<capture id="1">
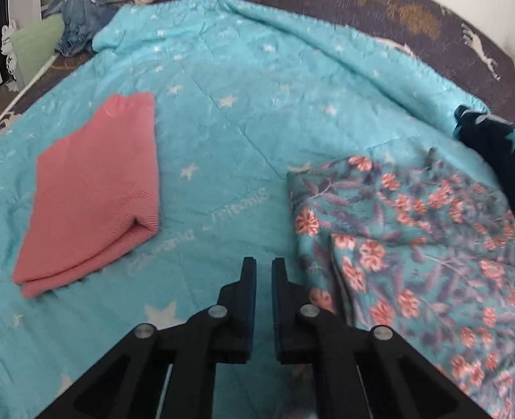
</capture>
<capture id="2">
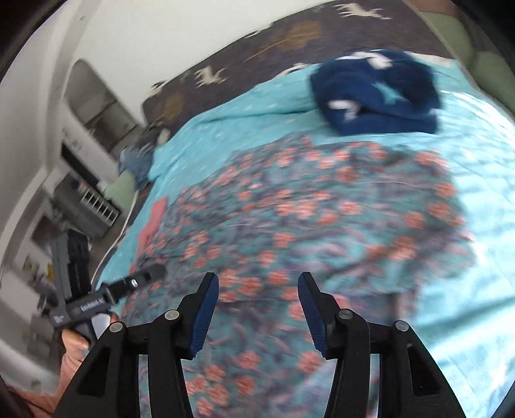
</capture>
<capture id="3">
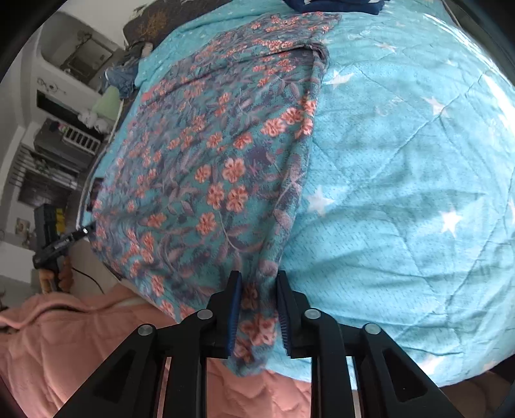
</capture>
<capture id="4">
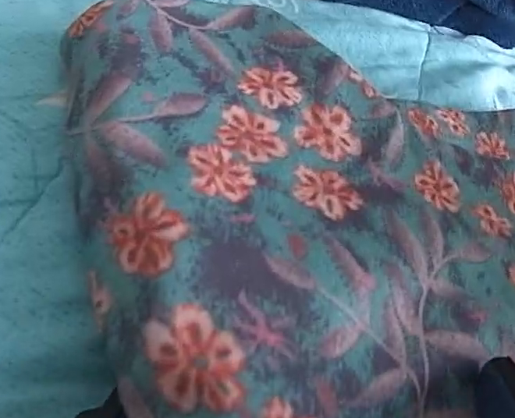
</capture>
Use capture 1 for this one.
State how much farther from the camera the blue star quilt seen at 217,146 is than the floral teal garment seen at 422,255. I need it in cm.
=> 9.0 cm.
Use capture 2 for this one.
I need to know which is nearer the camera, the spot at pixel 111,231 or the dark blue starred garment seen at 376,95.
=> The dark blue starred garment seen at 376,95.
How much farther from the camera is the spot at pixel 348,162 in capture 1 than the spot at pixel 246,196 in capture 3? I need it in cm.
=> 2.7 cm.
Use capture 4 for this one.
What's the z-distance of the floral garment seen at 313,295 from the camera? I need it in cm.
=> 10.7 cm.
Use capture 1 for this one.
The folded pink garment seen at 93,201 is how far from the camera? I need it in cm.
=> 17.9 cm.
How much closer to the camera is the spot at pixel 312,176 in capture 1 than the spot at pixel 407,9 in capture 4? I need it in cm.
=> 7.7 cm.
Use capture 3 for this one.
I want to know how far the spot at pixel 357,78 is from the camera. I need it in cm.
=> 13.6 cm.
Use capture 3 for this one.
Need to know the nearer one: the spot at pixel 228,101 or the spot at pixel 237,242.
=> The spot at pixel 237,242.
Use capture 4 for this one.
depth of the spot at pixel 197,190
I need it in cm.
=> 11.5 cm.
